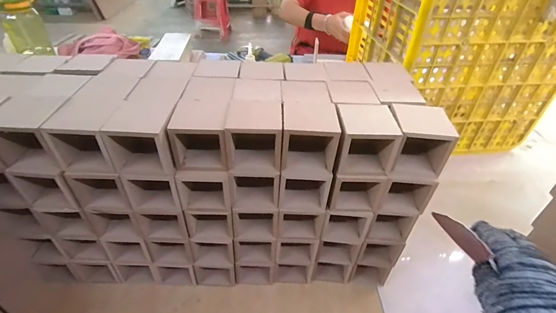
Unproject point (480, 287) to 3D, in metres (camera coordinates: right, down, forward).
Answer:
(0.190, 0.122, 0.285)

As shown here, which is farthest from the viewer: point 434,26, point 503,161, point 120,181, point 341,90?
point 503,161

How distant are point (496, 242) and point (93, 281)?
566 mm

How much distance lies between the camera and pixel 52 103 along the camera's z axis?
0.329 metres

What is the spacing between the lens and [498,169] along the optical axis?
0.731 m

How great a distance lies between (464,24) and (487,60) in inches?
4.38

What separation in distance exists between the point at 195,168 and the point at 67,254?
278mm

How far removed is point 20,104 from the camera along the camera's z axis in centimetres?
33.2

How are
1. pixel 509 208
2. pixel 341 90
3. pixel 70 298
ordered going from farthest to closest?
pixel 509 208 > pixel 70 298 > pixel 341 90

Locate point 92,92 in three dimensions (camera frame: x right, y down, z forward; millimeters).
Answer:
(-237, -82, 388)

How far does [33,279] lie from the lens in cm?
46.0

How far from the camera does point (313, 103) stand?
36.6 centimetres

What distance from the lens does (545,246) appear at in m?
0.435

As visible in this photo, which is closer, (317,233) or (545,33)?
(317,233)

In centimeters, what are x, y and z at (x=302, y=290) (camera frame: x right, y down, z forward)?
(4.1, 21.9, 49.5)

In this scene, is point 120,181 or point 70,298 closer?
point 120,181

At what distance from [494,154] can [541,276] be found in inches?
24.77

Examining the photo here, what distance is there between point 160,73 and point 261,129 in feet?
0.636

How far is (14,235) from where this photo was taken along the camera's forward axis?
0.422 m

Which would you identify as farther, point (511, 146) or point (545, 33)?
point (511, 146)

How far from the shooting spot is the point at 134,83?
0.388 m

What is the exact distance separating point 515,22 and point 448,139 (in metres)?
0.434

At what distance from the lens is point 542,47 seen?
61.9 cm
